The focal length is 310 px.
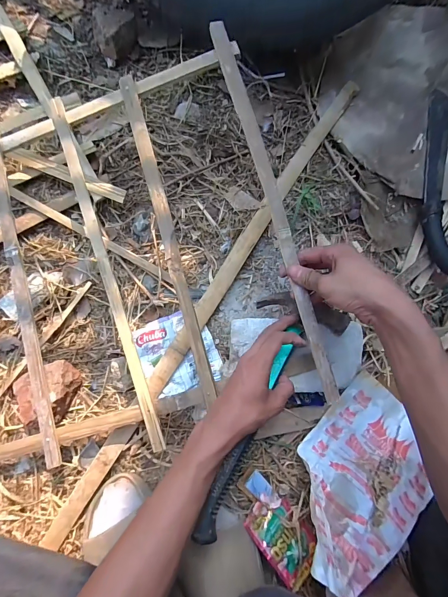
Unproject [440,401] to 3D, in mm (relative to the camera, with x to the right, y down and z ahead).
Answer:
(201, 96, 289)

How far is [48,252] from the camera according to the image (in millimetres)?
495

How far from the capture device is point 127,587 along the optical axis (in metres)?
0.267

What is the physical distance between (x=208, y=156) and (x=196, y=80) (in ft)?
0.527

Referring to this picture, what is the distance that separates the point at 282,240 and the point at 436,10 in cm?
60.3

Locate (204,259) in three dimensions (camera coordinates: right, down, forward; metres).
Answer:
(-0.033, -0.065, 0.517)

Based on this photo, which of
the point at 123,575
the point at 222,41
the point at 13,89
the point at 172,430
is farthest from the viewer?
the point at 13,89

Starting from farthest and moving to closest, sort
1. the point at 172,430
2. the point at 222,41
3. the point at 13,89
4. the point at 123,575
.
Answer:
1. the point at 13,89
2. the point at 172,430
3. the point at 222,41
4. the point at 123,575

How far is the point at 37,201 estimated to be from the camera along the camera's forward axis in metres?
0.482

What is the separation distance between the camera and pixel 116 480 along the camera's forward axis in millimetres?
456

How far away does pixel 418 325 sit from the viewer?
300 mm

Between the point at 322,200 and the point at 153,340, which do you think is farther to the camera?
the point at 322,200

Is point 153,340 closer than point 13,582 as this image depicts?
No

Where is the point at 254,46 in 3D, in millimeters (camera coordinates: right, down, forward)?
(53, -440, 543)

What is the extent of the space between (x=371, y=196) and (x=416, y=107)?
20.3 centimetres

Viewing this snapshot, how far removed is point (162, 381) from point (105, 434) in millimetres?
114

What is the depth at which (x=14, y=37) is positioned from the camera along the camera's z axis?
49.8 cm

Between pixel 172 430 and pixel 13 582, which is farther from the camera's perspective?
pixel 172 430

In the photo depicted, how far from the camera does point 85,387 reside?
472 mm

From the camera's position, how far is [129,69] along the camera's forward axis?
1.828 feet

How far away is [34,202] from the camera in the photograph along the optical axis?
0.479 metres

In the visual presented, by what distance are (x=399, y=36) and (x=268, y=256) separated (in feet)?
1.681

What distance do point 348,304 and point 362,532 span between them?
37.2 cm
